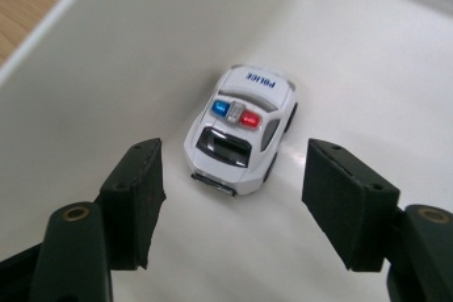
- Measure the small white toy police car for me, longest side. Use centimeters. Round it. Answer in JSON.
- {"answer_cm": 6}
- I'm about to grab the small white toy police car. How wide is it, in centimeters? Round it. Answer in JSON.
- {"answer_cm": 4}
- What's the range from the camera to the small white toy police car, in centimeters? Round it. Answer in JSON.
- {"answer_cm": 13}
